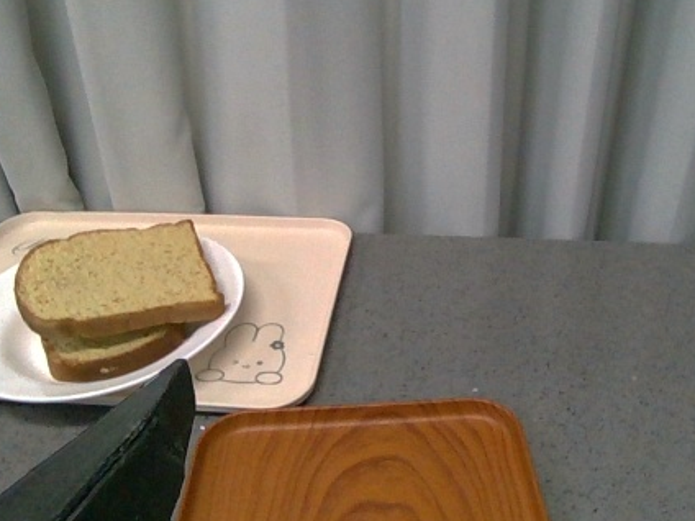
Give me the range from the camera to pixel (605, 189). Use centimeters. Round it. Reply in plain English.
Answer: Looks like 67 cm.
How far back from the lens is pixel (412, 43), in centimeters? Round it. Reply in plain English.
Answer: Approximately 59 cm.
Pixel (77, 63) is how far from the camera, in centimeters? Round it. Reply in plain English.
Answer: I'd estimate 63 cm.
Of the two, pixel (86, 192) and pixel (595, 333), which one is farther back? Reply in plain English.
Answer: pixel (86, 192)
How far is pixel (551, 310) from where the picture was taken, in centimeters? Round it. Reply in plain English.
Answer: It's 57 cm away.
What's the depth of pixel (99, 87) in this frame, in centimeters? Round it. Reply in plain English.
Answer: The camera is 62 cm from pixel (99, 87).
